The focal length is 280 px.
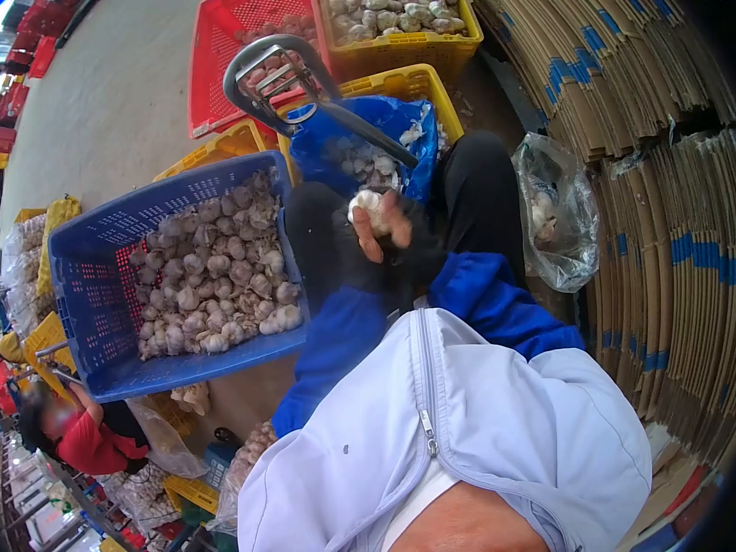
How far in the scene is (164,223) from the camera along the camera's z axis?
0.562m

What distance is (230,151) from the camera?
2.156 feet

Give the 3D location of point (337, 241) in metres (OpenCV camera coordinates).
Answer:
(-0.037, -0.043, 0.349)

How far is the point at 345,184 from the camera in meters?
0.549

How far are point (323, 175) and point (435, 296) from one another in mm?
345

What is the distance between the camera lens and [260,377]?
1041 millimetres

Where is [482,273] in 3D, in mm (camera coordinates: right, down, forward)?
(140, -3, 325)

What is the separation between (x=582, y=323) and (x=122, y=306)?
1397 mm

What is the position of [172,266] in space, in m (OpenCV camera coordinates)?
(-0.505, -0.023, 0.608)

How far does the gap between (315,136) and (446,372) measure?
0.475 metres

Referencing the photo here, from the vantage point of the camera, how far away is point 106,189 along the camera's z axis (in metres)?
1.061

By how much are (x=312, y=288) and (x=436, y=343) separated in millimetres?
267

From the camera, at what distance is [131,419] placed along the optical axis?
0.852 metres

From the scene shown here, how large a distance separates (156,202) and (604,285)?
1125 mm

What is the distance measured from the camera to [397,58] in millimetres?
595

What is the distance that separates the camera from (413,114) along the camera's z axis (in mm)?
458

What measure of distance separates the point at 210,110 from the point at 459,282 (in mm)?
830

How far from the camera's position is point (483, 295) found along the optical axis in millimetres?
331
